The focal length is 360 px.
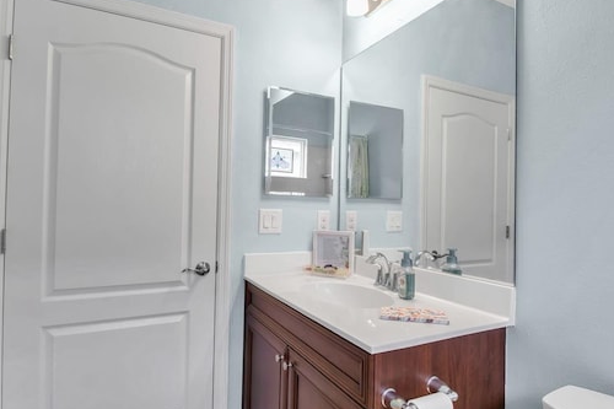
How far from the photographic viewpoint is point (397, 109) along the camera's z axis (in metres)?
1.67

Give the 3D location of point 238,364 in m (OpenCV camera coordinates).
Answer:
(-0.33, 0.78, 1.78)

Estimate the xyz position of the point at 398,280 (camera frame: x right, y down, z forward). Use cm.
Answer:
(37, 31, 147)

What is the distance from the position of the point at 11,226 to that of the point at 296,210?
3.91 ft

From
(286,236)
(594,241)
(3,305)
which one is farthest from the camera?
(286,236)

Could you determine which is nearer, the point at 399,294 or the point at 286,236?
the point at 399,294

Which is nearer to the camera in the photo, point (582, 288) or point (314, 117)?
point (582, 288)

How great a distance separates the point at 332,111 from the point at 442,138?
2.43 feet

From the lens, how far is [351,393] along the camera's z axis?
3.28 ft

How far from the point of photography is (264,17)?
1827mm

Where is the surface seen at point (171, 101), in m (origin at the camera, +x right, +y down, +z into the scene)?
(-0.60, -0.46, 1.61)

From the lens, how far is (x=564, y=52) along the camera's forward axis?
3.37 feet

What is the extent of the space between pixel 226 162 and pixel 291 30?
79 cm

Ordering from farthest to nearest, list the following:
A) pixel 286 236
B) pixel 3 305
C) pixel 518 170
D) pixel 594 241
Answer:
pixel 286 236, pixel 3 305, pixel 518 170, pixel 594 241

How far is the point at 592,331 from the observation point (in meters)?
0.95

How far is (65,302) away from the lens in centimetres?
144

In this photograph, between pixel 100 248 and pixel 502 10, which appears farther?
pixel 100 248

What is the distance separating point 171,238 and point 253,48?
1003 mm

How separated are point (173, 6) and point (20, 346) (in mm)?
1537

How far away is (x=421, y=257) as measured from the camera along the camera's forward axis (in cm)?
150

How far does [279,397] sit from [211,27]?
1.63 meters

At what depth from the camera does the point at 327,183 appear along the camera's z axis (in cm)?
198

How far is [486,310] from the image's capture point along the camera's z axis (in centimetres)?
120
